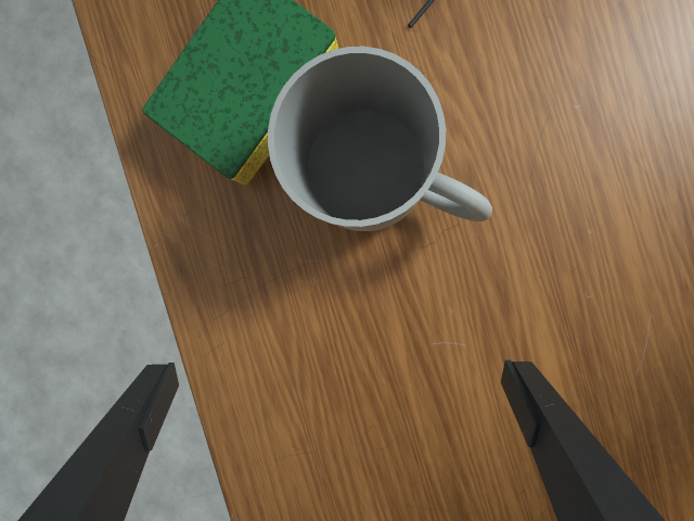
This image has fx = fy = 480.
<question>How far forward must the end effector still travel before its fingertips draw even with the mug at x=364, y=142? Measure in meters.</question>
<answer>About 0.218 meters.</answer>
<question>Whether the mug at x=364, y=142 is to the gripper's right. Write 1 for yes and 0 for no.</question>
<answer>1</answer>
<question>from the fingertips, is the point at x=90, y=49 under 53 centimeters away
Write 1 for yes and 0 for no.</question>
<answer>1</answer>
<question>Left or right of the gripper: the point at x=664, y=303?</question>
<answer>Right.</answer>
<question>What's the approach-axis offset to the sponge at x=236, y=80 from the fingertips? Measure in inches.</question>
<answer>About 8.3 inches.</answer>
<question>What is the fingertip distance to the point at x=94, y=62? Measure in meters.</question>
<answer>About 0.317 meters.</answer>
